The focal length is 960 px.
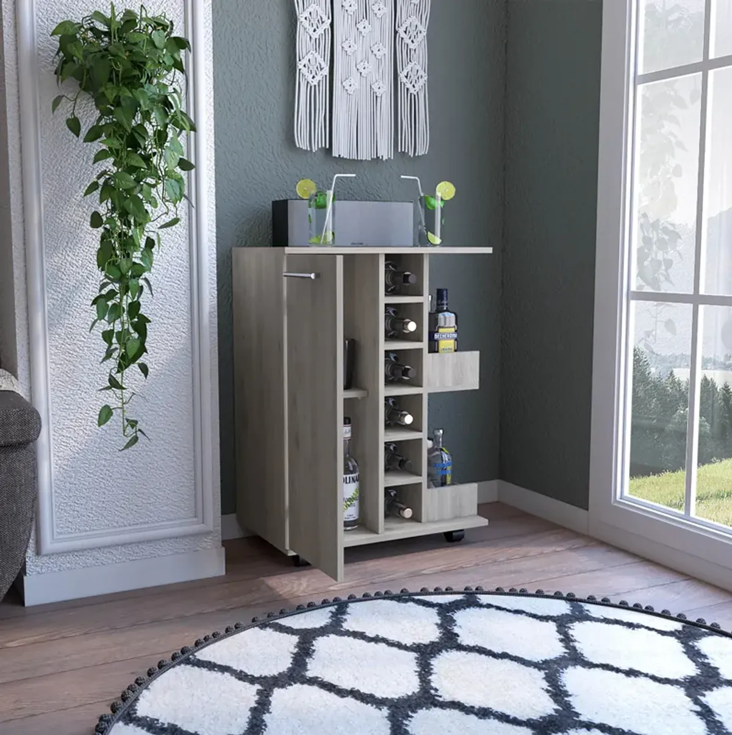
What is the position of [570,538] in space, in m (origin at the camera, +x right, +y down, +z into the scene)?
(0.63, 0.53, 2.97)

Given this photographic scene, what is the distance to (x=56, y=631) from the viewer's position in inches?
89.6

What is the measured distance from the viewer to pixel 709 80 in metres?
2.50

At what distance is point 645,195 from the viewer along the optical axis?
2.73 m

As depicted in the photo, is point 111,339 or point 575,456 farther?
point 575,456

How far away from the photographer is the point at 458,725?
176cm

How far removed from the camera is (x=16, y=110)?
229 cm

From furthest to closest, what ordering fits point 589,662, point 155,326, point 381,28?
point 381,28
point 155,326
point 589,662

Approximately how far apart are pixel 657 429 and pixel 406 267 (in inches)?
33.4

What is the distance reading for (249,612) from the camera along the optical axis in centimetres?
236

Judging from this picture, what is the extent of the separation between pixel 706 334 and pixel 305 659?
1.34 m

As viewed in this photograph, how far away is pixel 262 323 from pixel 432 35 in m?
1.15

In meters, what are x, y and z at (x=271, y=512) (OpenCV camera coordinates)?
(-0.26, 0.41, 2.71)

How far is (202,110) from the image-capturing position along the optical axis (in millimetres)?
2490

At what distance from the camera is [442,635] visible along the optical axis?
2.18m

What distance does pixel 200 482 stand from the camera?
2592mm

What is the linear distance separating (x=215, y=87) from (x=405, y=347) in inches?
36.8

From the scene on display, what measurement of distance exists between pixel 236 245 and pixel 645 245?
119 cm

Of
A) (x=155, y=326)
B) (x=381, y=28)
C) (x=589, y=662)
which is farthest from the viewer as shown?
(x=381, y=28)

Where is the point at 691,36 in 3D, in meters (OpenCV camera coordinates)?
(0.86, -0.88, 2.55)

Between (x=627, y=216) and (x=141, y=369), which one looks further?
(x=627, y=216)

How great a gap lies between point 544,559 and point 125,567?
1.17 meters

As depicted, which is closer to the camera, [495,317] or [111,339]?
[111,339]
